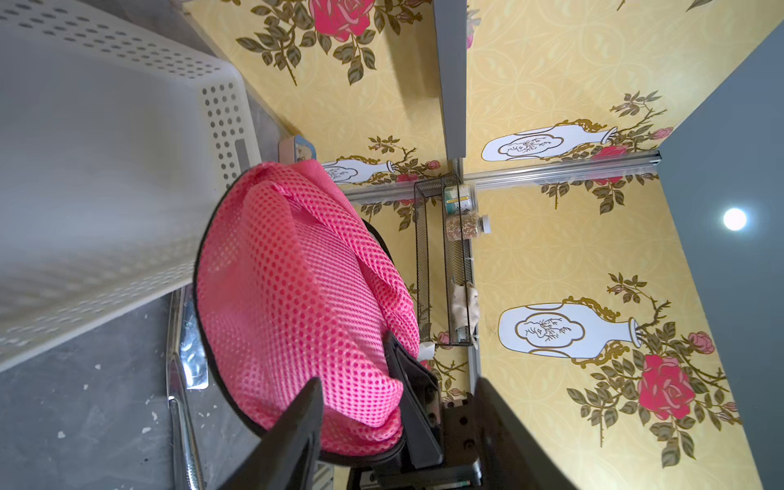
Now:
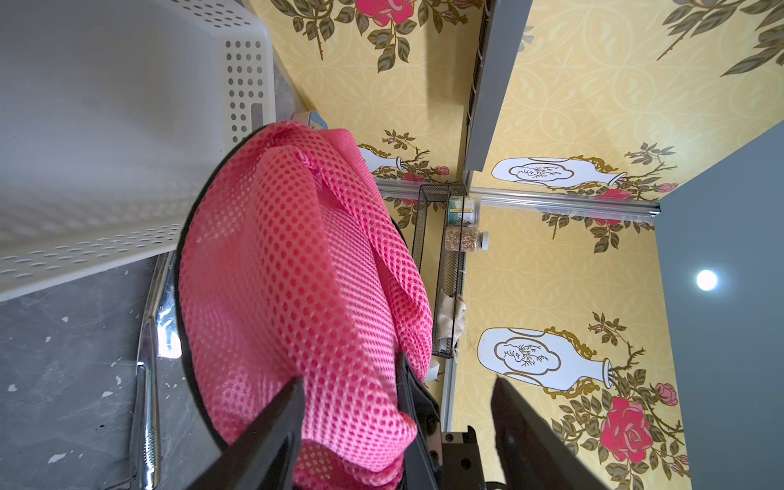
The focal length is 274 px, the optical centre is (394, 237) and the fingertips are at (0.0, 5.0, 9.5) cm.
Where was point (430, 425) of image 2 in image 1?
[428, 394]
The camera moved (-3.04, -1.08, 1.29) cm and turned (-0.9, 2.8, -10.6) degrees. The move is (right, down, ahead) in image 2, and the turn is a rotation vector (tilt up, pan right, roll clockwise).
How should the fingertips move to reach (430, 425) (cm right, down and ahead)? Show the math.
In image 1: (428, 394)
Lens distortion: small
Without the rotation = (428, 394) rotated by (0.9, -2.8, 10.6) degrees = (386, 390)
Shift in x = 386 - 430 = -44 px
Pixels from centre = 386 - 394 = -8 px
Depth = (focal length * move right - pixels from centre * move ahead) / shift = (274 * (-3.04) - (-8) * 1.29) / (-44) = (-832.96 - (-10.32)) / (-44) = -822.64 / (-44) = 18.7 cm
Right of the camera ≈ 2.5 cm
Down from the camera ≈ 12.0 cm
From the fingertips = (right, down, depth) - fingertips = (2.5, 12.0, 18.7) - (0.0, 5.0, 9.5) = (2.5, 7.0, 9.2) cm
Between the fingers? no
